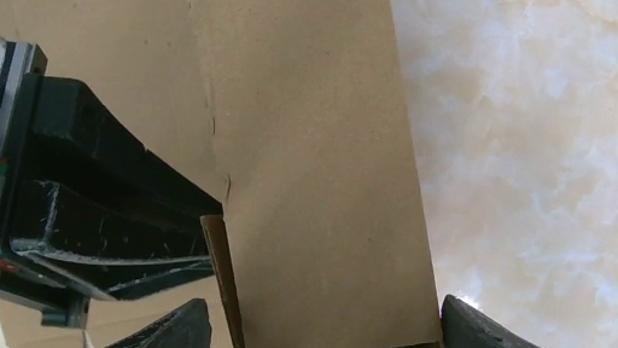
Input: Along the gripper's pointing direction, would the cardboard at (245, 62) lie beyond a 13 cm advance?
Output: nope
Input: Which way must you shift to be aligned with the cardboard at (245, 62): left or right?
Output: left
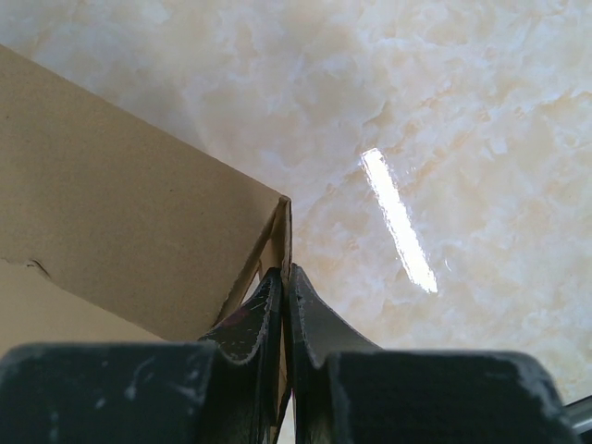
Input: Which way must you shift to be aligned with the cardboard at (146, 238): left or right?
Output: left
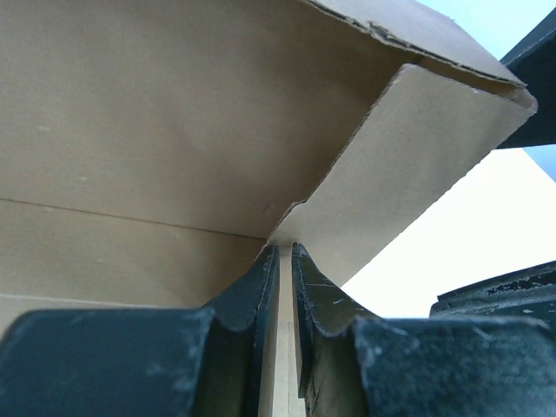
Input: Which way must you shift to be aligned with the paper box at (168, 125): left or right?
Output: left
